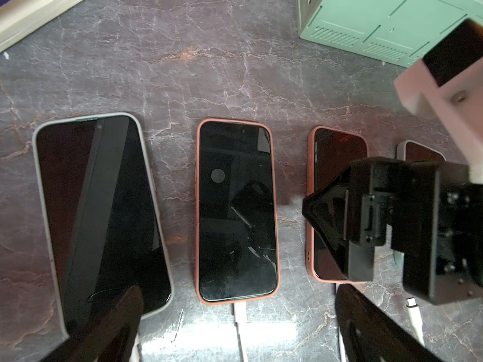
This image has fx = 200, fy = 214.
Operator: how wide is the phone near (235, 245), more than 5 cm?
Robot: yes
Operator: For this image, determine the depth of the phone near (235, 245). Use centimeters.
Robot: 17.7 cm
